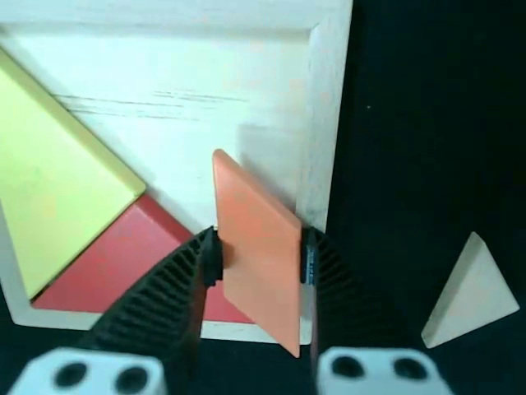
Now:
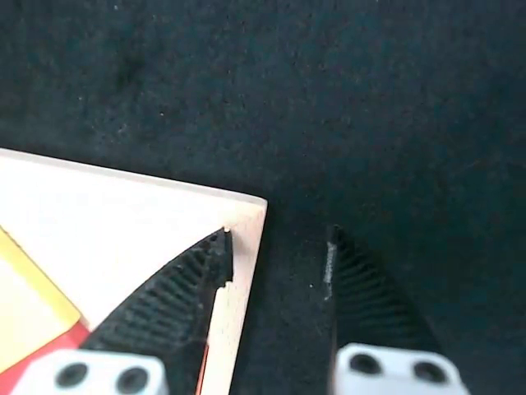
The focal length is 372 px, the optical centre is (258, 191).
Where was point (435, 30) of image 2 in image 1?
out of view
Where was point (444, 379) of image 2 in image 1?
on the gripper
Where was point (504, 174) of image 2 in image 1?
out of view
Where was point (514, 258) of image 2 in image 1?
out of view
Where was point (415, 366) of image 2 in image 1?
on the gripper
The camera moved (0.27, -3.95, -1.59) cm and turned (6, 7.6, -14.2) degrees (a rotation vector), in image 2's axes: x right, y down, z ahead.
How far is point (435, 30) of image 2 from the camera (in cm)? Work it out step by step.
In image 1: out of view, so can't triangulate
Estimated depth ≈ 10.8 cm
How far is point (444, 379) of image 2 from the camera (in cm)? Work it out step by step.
In image 1: it moves with the camera, so can't triangulate
Estimated depth ≈ 7.3 cm
